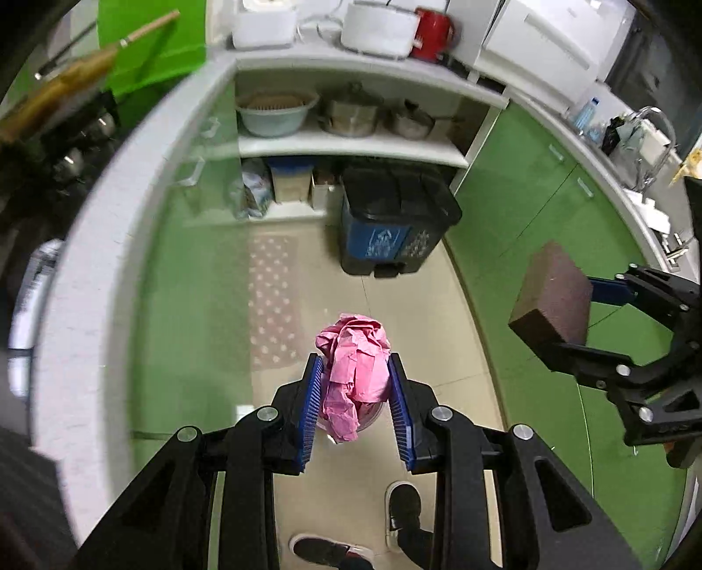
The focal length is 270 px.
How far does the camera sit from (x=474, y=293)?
1090 mm

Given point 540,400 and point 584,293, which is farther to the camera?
point 540,400

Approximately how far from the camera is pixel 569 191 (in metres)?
0.538

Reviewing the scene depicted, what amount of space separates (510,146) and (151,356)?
1.083 m

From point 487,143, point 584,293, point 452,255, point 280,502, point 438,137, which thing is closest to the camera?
point 584,293

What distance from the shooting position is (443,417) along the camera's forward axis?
73 millimetres

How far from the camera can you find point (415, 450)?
6.5 centimetres

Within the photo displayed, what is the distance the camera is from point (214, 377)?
411 mm

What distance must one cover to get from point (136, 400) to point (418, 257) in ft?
3.380

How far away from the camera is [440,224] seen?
2.836 feet

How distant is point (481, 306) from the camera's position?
104.5 cm

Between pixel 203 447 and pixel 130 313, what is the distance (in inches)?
6.71

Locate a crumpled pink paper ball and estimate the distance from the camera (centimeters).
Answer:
[356, 360], 10.4 centimeters

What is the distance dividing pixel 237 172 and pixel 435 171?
753 millimetres

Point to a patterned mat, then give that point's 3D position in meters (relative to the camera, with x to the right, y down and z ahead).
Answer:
(270, 298), at (-0.318, 0.010, 1.003)

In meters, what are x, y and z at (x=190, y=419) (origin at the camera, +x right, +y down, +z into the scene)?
(-0.202, 0.153, 0.264)

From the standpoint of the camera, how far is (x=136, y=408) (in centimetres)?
14.9

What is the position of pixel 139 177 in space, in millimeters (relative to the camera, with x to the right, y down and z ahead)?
(-221, -123, 192)

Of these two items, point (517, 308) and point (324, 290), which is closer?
point (517, 308)
